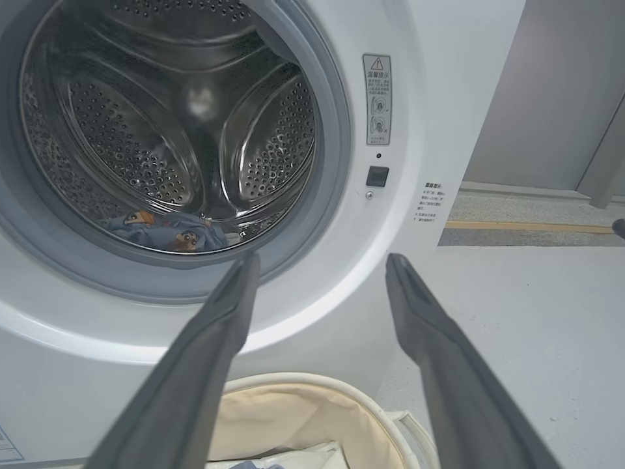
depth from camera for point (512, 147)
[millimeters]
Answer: 1445 millimeters
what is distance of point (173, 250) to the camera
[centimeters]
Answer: 44.1 centimeters
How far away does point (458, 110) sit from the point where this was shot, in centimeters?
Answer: 30.2 centimeters
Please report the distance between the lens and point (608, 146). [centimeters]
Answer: 152.0 centimeters
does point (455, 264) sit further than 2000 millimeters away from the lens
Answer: no
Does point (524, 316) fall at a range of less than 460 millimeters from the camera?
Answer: no
